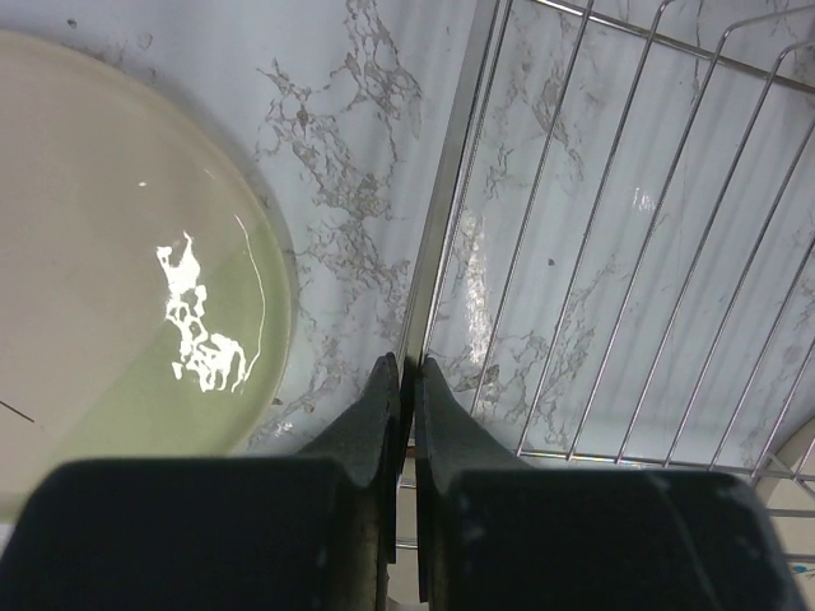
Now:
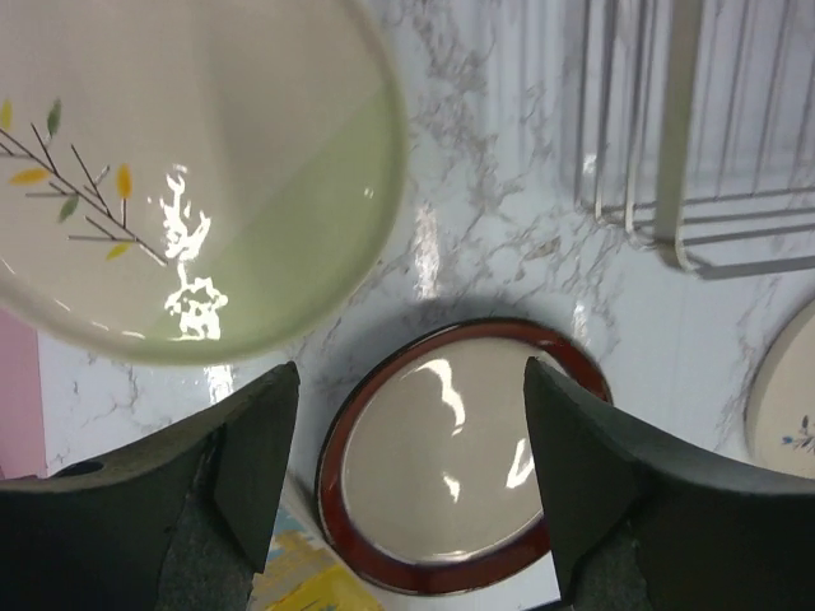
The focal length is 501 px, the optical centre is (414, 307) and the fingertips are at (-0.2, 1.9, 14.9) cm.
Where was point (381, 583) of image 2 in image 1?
out of view
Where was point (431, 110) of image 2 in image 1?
[323, 240]
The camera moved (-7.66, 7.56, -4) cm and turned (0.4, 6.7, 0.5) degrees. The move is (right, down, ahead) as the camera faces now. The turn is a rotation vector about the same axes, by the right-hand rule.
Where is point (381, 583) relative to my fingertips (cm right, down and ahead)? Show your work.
Match in image 1: out of view, so can't triangulate
Estimated depth ~ 32.0 cm
Right of the camera ~ -2.2 cm
Down from the camera ~ 17.8 cm
From the fingertips = (right, down, depth) - fingertips = (-2.2, 17.8, 32.0) - (-0.2, 1.9, 14.9) = (-2.0, 15.9, 17.1) cm
Would the fingertips close on that exact spot? no
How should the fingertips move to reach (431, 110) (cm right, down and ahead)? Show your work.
Match in image 1: (323, 240)
Lens distortion: small
With the camera's turn undone = (323, 240) rotated by (-0.4, -6.7, -0.5) degrees = (260, 243)
Parallax in x = 260 - 431 = -171 px
Pixels from centre = 260 - 414 = -154 px
Depth = (focal length * move right - pixels from centre * move ahead) / parallax = (501 * (-7.66) - (-154) * (-4)) / (-171) = (-3837.66 - 616) / (-171) = -4453.66 / (-171) = 26.0 cm
Right of the camera = (x - centre x) * depth / focal length = (431 - 414) * 26.0 / 501 = 0.9 cm
Down from the camera = (y - centre y) * depth / focal length = (110 - 307) * 26.0 / 501 = -10.2 cm
From the fingertips = (right, down, depth) - fingertips = (0.9, -10.2, 26.0) - (-0.2, 1.9, 14.9) = (1.1, -12.1, 11.1) cm
Would the fingertips close on that exact spot? no
